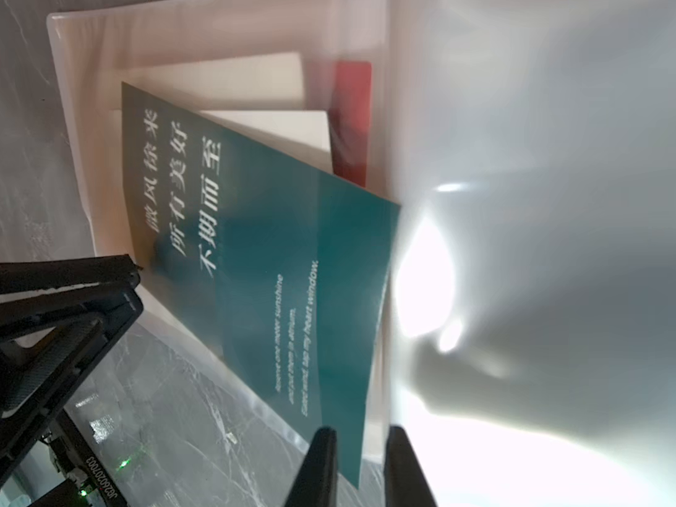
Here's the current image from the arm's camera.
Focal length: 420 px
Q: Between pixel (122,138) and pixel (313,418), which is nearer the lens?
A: Pixel (313,418)
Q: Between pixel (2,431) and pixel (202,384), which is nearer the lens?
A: Pixel (2,431)
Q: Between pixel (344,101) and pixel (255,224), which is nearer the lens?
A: Pixel (344,101)
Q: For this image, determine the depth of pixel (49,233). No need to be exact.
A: 32 cm
